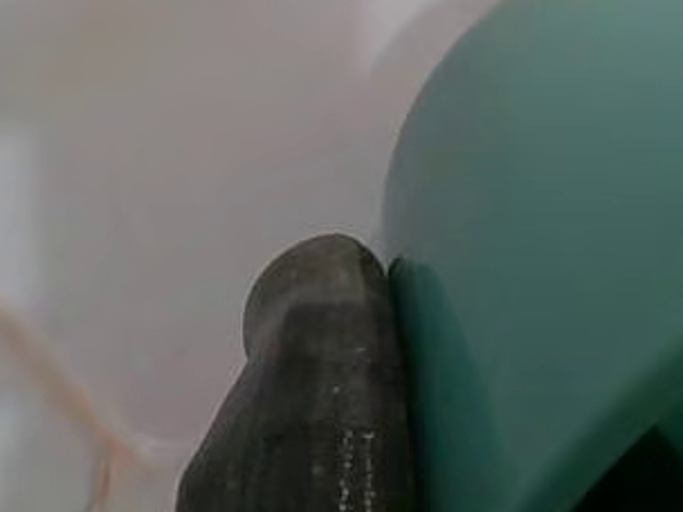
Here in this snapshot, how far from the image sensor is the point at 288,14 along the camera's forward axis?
5.72 inches

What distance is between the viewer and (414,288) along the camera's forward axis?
0.074 meters

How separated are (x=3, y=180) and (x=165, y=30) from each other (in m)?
0.034

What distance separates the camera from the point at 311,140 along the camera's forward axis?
14.5cm

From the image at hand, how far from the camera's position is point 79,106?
0.142 m

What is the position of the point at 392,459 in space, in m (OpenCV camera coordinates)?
(0.004, 0.014, 0.063)

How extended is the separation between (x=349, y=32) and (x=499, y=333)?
95mm

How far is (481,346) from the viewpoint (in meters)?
0.062

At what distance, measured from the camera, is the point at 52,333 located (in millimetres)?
141

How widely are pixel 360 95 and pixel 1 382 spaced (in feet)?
0.235

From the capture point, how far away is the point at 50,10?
0.464 feet

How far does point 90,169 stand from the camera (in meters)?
0.142

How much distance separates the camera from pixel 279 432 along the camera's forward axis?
0.063 metres

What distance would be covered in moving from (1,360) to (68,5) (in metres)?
0.056

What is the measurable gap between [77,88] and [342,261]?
7.7cm

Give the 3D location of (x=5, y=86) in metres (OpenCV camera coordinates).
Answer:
(-0.052, -0.026, 0.141)

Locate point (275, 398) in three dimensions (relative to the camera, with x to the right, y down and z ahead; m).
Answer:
(-0.005, 0.010, 0.066)
